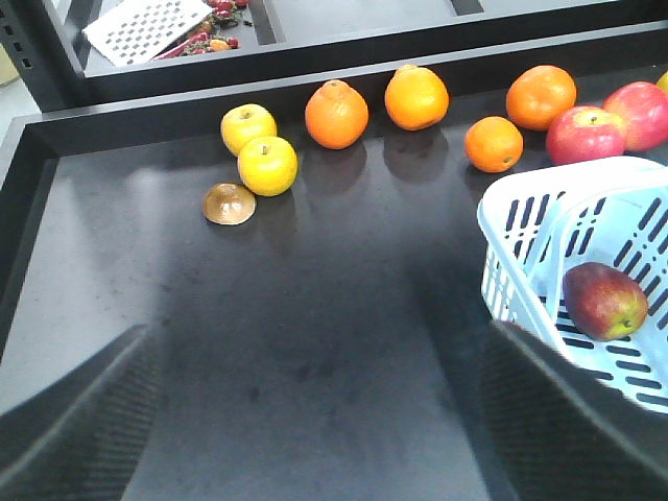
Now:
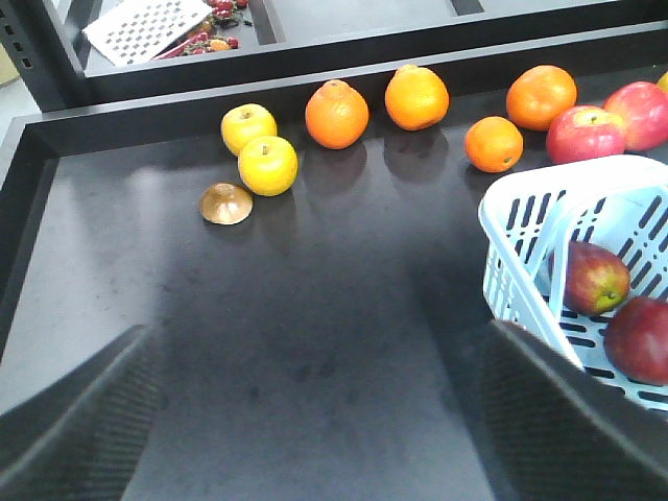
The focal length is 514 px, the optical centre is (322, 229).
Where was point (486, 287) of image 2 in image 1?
[485, 288]
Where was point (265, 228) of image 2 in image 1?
[266, 228]
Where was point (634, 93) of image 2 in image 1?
[633, 93]
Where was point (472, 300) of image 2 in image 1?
[471, 300]
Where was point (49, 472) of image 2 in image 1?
on the gripper
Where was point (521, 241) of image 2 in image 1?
[520, 242]
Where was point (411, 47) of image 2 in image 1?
[411, 47]
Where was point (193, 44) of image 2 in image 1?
[193, 44]
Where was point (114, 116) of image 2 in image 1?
[114, 116]
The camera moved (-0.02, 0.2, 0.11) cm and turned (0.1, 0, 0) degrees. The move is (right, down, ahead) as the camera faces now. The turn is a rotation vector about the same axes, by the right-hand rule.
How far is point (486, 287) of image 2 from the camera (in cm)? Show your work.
Match in image 1: (485, 288)
Lens distortion: small
Corrected for the turn = (485, 288) rotated by (-0.1, 0, 0) degrees = (485, 289)
Shift in y = 289 − 287 = 2 px, too small to triangulate
Depth ≈ 56.4 cm
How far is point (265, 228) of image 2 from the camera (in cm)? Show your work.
Match in image 1: (266, 228)
Lens distortion: small
Corrected for the turn = (266, 228) rotated by (-0.1, 0, 0) degrees = (266, 229)
Shift in x = 266 − 265 = 1 px, too small to triangulate
Depth ≈ 68.0 cm
